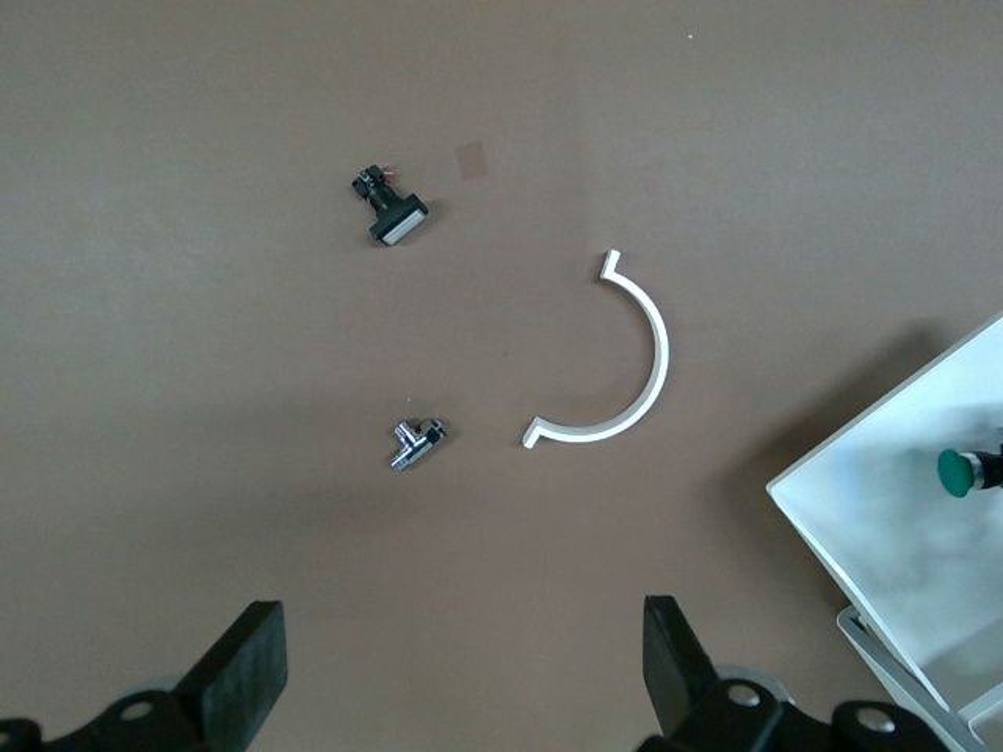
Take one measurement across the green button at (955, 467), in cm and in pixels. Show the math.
Real size ≈ 3.9 cm
Endpoints: (955, 451), (955, 497)
Size in the image = 497 - 451 = 46 px
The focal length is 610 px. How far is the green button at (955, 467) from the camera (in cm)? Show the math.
Distance from the camera = focal length · real size / size in the image = 610 · 3.9 / 46 = 51.7 cm
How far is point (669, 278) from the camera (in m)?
0.554
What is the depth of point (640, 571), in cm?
60.1
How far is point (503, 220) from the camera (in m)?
0.546
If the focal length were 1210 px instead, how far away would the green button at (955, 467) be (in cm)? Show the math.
Distance from the camera = focal length · real size / size in the image = 1210 · 3.9 / 46 = 102.6 cm
